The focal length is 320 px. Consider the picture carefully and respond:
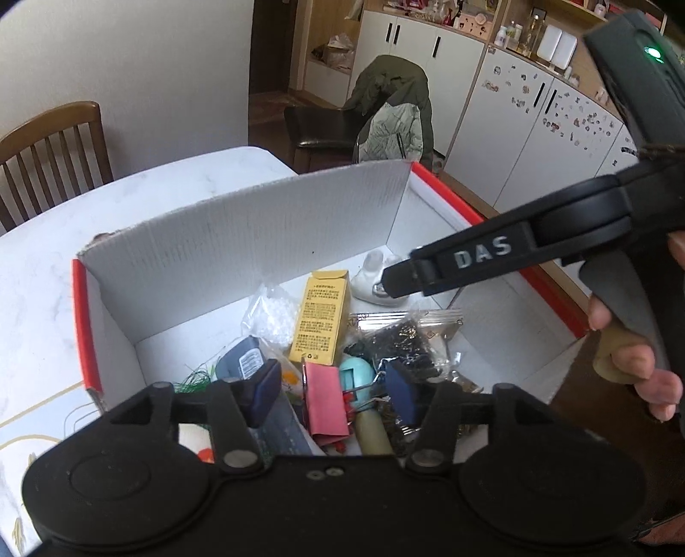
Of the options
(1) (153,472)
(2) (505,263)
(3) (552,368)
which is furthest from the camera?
(3) (552,368)

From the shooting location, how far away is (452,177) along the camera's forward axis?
1.793 m

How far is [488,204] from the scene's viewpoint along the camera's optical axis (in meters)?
1.672

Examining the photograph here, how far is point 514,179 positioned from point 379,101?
2.821 ft

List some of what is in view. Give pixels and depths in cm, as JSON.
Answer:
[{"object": "yellow carton", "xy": [322, 315], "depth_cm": 23.0}, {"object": "pink-red pouch", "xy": [326, 403], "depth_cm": 18.8}, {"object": "dark crinkly packet", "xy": [398, 343], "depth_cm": 21.6}]

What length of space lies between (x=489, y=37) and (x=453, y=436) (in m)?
1.955

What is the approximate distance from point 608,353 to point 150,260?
27.7 cm

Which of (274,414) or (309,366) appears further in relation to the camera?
(309,366)

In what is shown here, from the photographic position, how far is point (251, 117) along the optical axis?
2163mm

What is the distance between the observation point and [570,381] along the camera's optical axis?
109.3cm

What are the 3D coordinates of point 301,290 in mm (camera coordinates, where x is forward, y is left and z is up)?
(290, 32, 2)

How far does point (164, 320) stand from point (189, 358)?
3.8 centimetres

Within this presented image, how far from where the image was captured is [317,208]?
0.816 ft

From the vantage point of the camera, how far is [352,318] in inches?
10.19

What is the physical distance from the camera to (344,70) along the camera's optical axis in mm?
2040

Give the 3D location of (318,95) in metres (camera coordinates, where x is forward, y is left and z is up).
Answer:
(2.398, 0.153, 1.708)

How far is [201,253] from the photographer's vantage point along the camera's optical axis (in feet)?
0.698

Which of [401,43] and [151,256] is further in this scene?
[401,43]
